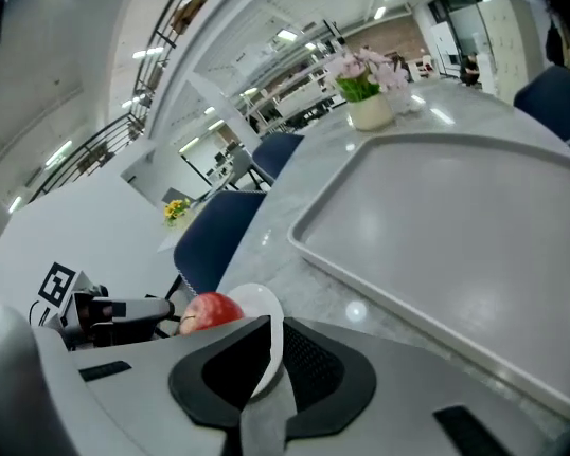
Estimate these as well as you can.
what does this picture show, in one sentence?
it's a tilted wide-angle view from a gripper over a table with a large tray, some flowers and a red fruit, in a big bright indoor space.
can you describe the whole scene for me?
a gripper with black fingers is held over a shiny grey table that has a big empty grey tray, a red fruit, a white dish and a light-coloured pot of pink flowers on it. dark blue chairs stand around the table, and there's a smaller bunch of yellow flowers further back. behind that is a bright, open indoor space with ceiling lights and an upper level with railings.
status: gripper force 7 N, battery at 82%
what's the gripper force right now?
the gripper force is 7 N.
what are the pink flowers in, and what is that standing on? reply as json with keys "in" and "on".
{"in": "a light-coloured pot", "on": "the table"}
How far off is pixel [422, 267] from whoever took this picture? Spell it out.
Five inches.
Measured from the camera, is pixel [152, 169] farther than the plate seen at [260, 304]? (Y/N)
Y.
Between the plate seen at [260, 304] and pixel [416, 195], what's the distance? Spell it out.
Ten inches.
